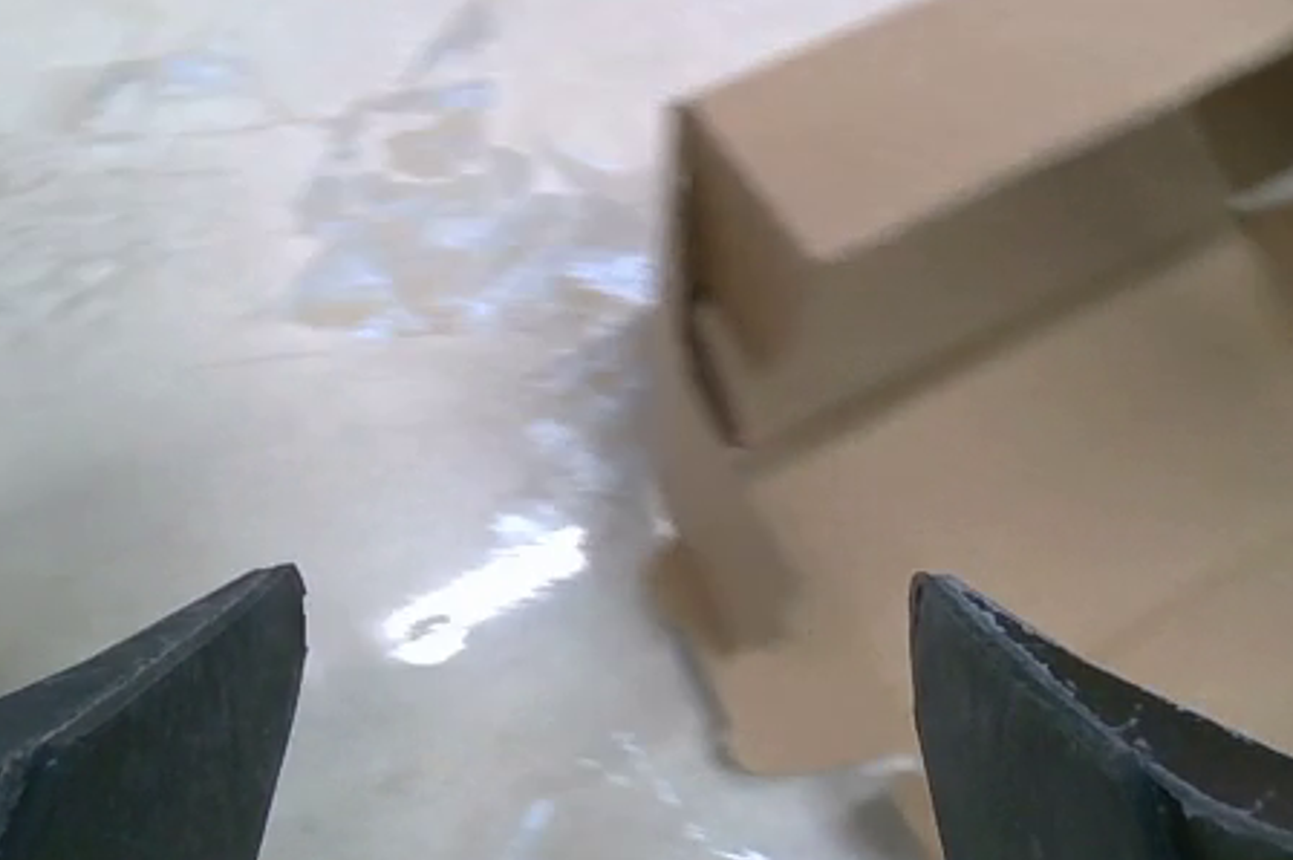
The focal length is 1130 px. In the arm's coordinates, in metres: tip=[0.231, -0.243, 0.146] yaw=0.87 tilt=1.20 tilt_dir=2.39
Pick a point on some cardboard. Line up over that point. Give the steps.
Cardboard: at (976, 333)
Going straight down, the gripper lands at: (550, 711)
Gap right in the image ≈ 0.118 m
Gap up in the image ≈ 0.107 m
Image right, in the arm's axes = (cos(yaw), sin(yaw)) = (cos(0.87), sin(0.87)) = (0.645, 0.764)
Image up, in the arm's axes = (-sin(yaw), cos(yaw)) = (-0.764, 0.645)
Move = gap right × image right + gap up × image up = 0.118 × (0.645, 0.764) + 0.107 × (-0.764, 0.645) = (-0.006, 0.159) m
Goal = tip + move = (0.231, -0.243) + (-0.006, 0.159) = (0.225, -0.084) m
Distance to move = √((-0.006)² + 0.159²) = 0.159 m
Lined up before the move (within 0.02 m)? 0.159 ≥ 0.02, so no
